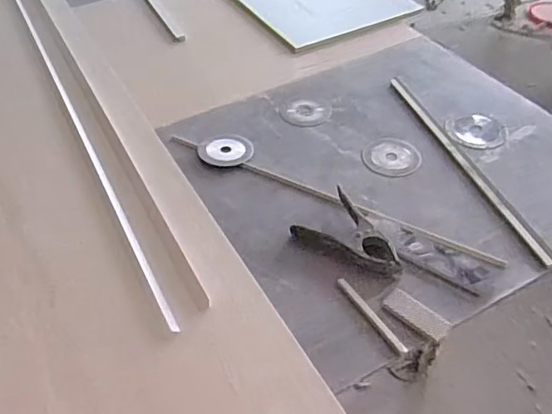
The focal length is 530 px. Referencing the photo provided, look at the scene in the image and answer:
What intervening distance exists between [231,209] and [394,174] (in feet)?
0.890

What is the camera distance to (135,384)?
0.408 m

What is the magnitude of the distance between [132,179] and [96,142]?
87mm

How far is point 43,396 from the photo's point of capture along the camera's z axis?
15.83 inches

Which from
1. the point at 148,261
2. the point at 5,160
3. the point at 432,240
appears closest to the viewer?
the point at 148,261

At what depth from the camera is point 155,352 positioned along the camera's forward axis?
1.399 ft

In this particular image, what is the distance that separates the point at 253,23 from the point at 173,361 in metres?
0.951

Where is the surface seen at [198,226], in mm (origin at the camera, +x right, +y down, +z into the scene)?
(-76, 19, 518)

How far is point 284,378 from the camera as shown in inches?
16.32

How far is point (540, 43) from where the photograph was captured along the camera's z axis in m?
2.368

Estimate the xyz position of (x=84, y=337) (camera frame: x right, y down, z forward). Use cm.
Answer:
(-15.9, 10.8, 43.6)

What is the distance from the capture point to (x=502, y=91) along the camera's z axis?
102.7 cm

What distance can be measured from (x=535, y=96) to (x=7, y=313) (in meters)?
2.448

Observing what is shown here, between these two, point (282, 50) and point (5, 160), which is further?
point (282, 50)

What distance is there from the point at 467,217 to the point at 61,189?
0.580 m

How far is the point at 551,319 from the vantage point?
1.546 meters

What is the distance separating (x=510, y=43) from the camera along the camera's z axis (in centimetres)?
246.6

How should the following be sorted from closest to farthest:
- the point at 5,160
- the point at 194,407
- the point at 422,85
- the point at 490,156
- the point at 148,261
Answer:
the point at 194,407, the point at 148,261, the point at 5,160, the point at 490,156, the point at 422,85

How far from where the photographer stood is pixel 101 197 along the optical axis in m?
0.545

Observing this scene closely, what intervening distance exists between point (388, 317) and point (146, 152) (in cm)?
37.3

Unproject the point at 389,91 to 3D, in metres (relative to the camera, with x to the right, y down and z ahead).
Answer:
(0.219, -0.223, 1.042)

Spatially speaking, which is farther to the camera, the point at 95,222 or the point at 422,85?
the point at 422,85

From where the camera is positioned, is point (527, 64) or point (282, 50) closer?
point (282, 50)
